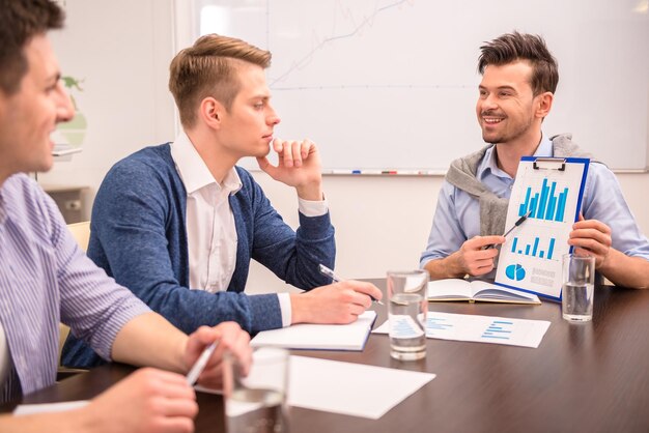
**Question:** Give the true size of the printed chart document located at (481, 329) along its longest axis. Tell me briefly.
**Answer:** I'd guess 0.9 ft.

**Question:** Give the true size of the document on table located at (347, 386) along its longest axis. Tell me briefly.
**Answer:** I'd guess 1.1 ft.

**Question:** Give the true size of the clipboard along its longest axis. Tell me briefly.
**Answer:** I'd guess 0.9 ft.

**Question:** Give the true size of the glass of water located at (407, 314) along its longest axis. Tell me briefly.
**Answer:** I'd guess 0.5 ft.

